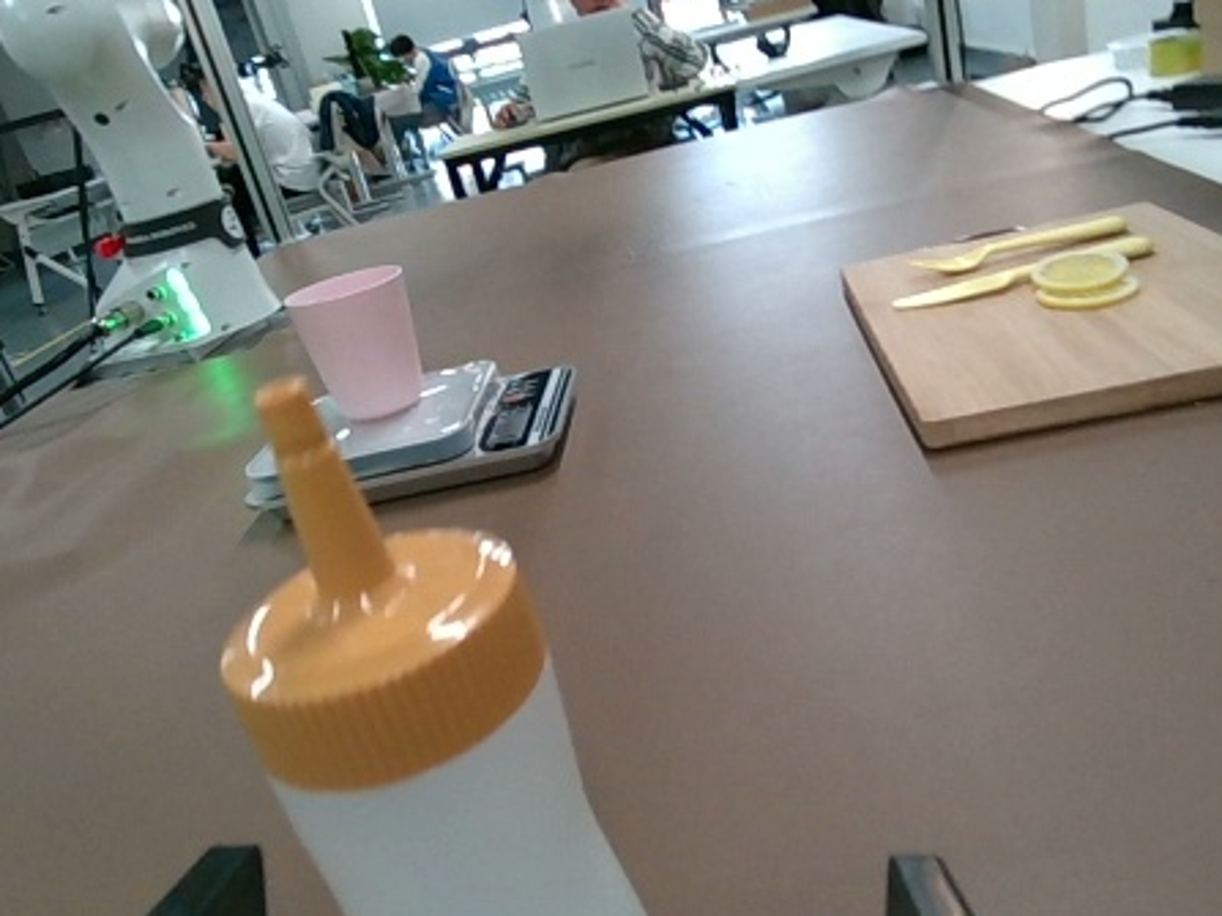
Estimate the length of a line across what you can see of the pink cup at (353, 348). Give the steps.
Physical size ≈ 6.6 cm
Edge pixels: (313, 362), (414, 328)
Size in the image = sqrt((414 - 313)^2 + (362 - 328)^2) = 107 px
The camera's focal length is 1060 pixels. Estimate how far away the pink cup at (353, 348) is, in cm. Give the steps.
Depth = focal length * physical size / size in the image = 1060 * 6.6 / 107 = 65.4 cm
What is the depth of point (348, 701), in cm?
14.7
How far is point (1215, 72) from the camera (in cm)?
127.1
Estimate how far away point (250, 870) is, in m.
0.144
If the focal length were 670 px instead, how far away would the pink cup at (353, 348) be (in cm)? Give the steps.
Depth = focal length * physical size / size in the image = 670 * 6.6 / 107 = 41.3 cm
